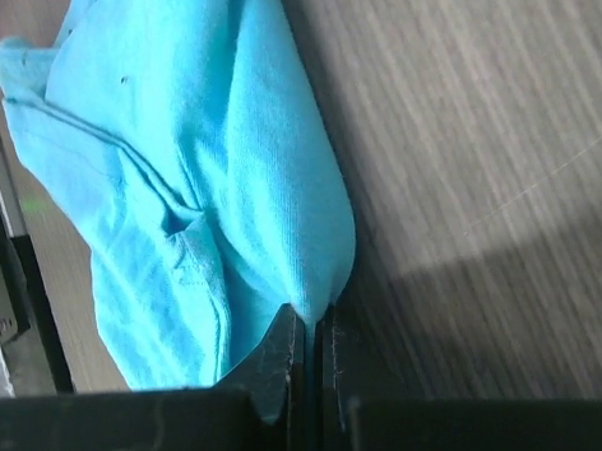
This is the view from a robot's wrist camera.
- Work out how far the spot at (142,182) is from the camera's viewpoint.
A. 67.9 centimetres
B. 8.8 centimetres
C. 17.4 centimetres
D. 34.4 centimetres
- C.
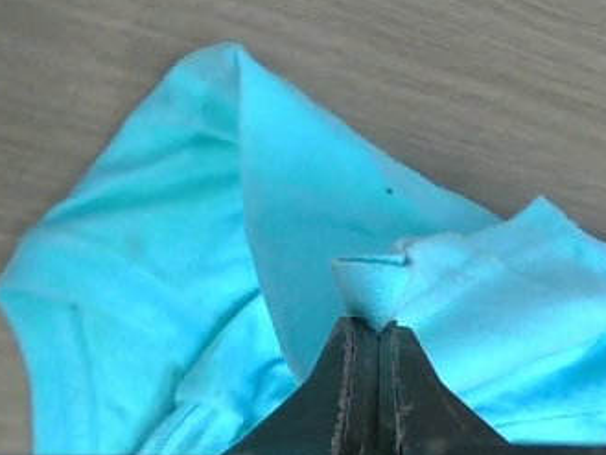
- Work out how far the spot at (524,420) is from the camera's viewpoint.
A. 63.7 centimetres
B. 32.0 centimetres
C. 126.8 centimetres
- B.
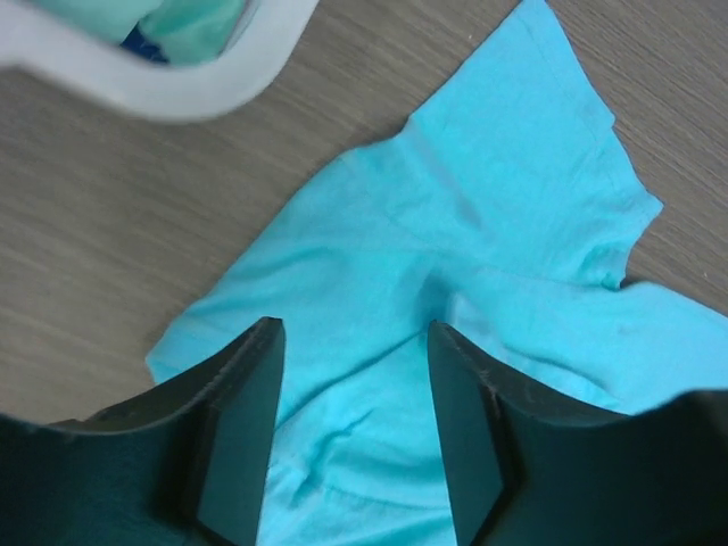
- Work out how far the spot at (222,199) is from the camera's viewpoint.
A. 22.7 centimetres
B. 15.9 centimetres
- A.
